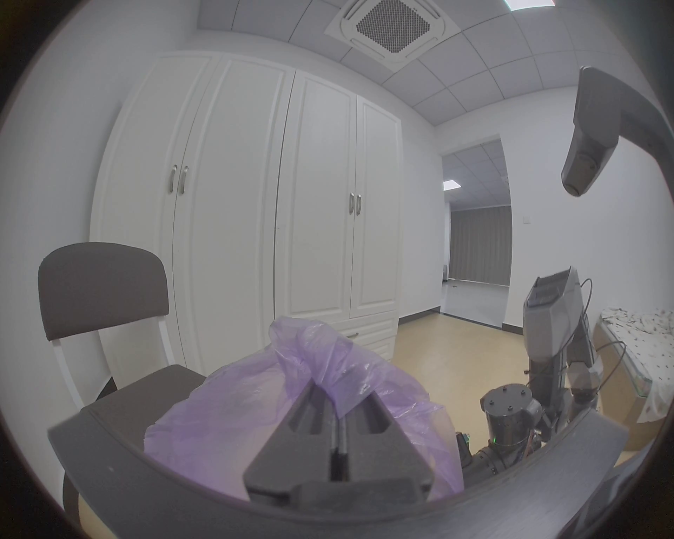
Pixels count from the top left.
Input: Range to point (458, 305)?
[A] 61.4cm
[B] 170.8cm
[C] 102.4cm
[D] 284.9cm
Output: D
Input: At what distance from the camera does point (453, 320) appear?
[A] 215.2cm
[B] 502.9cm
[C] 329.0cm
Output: A
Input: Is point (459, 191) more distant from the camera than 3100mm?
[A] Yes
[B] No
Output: A
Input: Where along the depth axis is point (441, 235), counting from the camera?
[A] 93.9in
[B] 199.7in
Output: A
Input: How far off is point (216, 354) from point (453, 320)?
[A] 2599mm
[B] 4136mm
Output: A
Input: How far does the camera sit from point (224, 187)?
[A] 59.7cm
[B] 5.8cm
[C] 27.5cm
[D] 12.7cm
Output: A
